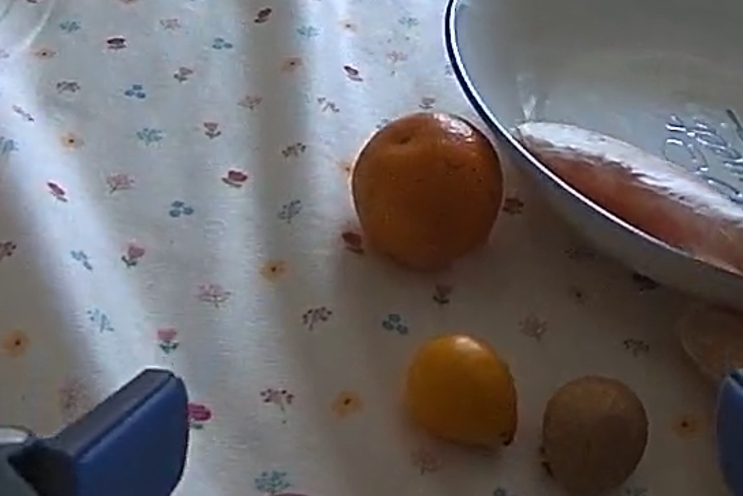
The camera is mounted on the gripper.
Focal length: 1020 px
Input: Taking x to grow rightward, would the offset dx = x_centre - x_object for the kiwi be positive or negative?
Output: negative
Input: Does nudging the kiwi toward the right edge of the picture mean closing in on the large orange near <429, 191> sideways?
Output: no
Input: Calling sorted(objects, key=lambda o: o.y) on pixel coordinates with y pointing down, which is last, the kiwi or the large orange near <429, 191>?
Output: the kiwi
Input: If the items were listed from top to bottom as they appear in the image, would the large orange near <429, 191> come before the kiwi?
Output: yes
